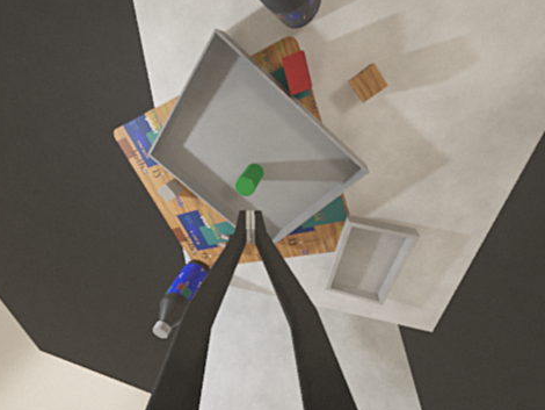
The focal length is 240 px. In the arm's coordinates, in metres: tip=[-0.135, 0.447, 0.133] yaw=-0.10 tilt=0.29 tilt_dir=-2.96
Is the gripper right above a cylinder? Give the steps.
Cylinder: pixel (249, 179)
Spot straight below the gripper: (288, 140)
Gap right in the image ≈ -0.046 m
Gap up in the image ≈ -0.046 m
Image right, in the arm's axes = (cos(yaw), sin(yaw)) = (cos(-0.10), sin(-0.10)) = (0.995, -0.100)
Image up, in the arm's axes = (-sin(yaw), cos(yaw)) = (0.100, 0.995)
Move = gap right × image right + gap up × image up = -0.046 × (0.995, -0.100) + (-0.046) × (0.100, 0.995) = (-0.050, -0.041) m
Goal = tip + move = (-0.135, 0.447) + (-0.050, -0.041) = (-0.185, 0.406) m
Length of the move = √((-0.050)² + (-0.041)²) = 0.065 m
Lined up (within 0.02 m)? 0.065 ≥ 0.02, so no
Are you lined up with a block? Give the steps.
Block: pixel (297, 72)
Spot straight below the gripper: (288, 140)
Gap right in the image ≈ 0.009 m
Gap up in the image ≈ 0.094 m
Image right, in the arm's axes = (cos(yaw), sin(yaw)) = (cos(-0.10), sin(-0.10)) = (0.995, -0.100)
Image up, in the arm's axes = (-sin(yaw), cos(yaw)) = (0.100, 0.995)
Move = gap right × image right + gap up × image up = 0.009 × (0.995, -0.100) + 0.094 × (0.100, 0.995) = (0.018, 0.093) m
Goal = tip + move = (-0.135, 0.447) + (0.018, 0.093) = (-0.117, 0.540) m
Length of the move = √(0.018² + 0.093²) = 0.095 m
Lined up (within 0.02 m)? 0.095 ≥ 0.02, so no
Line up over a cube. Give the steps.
Cube: pixel (171, 191)
Spot straight below the gripper: (288, 140)
Gap right in the image ≈ -0.211 m
Gap up in the image ≈ -0.107 m
Image right, in the arm's axes = (cos(yaw), sin(yaw)) = (cos(-0.10), sin(-0.10)) = (0.995, -0.100)
Image up, in the arm's axes = (-sin(yaw), cos(yaw)) = (0.100, 0.995)
Move = gap right × image right + gap up × image up = -0.211 × (0.995, -0.100) + (-0.107) × (0.100, 0.995) = (-0.221, -0.085) m
Goal = tip + move = (-0.135, 0.447) + (-0.221, -0.085) = (-0.356, 0.362) m
Length of the move = √((-0.221)² + (-0.085)²) = 0.237 m
Already lined up (within 0.02 m)? 0.237 ≥ 0.02, so no
